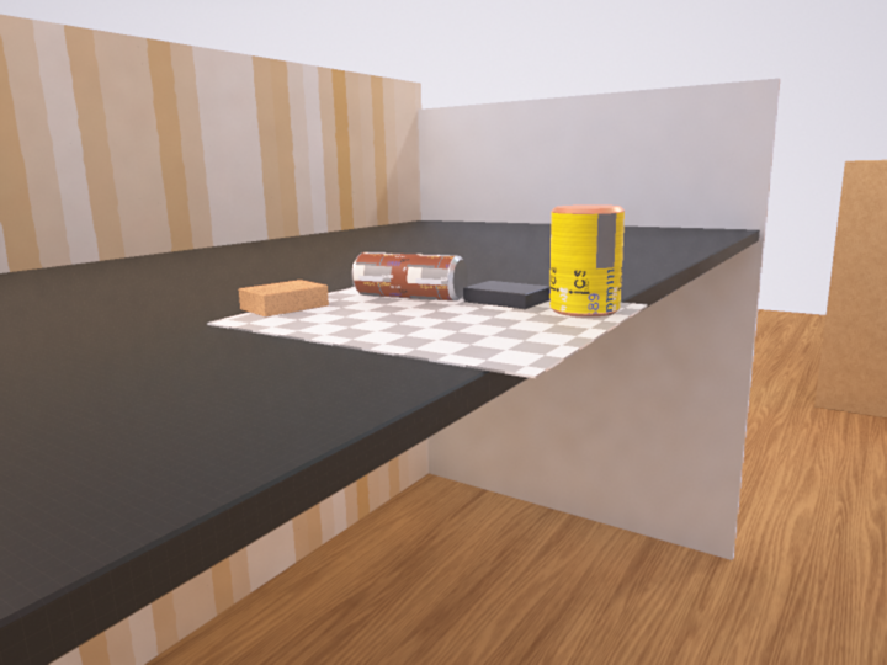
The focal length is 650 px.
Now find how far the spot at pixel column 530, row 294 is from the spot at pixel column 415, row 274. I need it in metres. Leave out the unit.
0.14

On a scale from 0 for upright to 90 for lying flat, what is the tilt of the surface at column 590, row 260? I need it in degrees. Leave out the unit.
0

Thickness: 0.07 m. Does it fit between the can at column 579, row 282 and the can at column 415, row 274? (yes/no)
Yes.

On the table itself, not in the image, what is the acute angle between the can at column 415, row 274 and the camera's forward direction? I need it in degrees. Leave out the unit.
66

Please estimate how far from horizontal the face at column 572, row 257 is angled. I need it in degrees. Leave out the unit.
90

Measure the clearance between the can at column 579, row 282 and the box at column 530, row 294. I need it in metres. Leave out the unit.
0.02

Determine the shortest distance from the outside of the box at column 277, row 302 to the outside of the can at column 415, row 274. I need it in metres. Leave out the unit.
0.05

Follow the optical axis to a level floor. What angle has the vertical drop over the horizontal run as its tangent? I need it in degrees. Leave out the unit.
14

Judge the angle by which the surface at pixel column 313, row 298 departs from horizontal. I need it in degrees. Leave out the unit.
90

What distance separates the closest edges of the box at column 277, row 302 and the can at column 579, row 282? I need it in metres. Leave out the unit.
0.25

